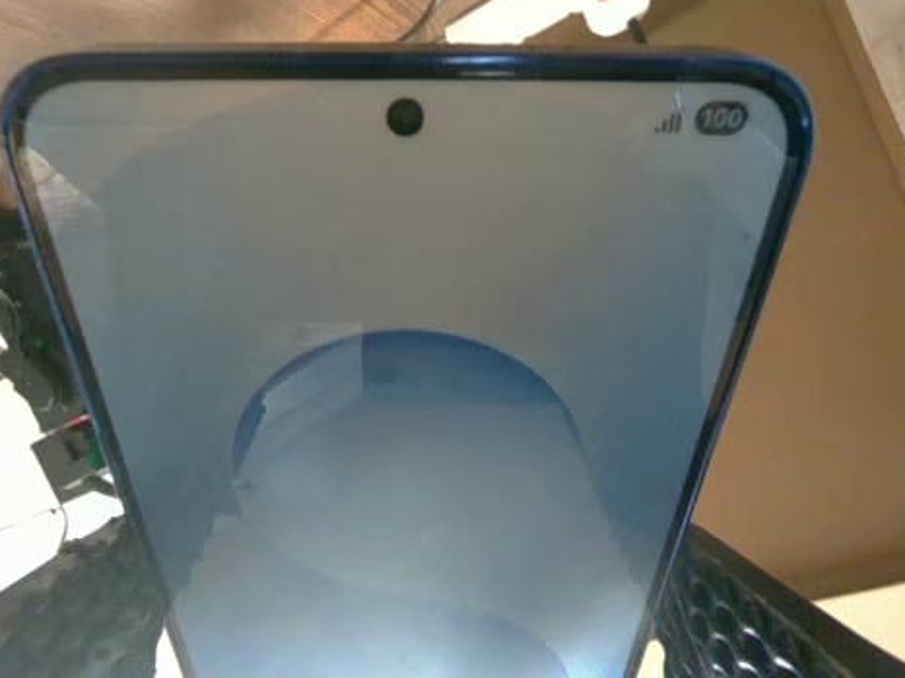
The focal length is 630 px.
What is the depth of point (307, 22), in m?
0.39
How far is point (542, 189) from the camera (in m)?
0.06
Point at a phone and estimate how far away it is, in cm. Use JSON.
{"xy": [406, 259], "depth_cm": 6.5}
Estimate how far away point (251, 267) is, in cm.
6.5
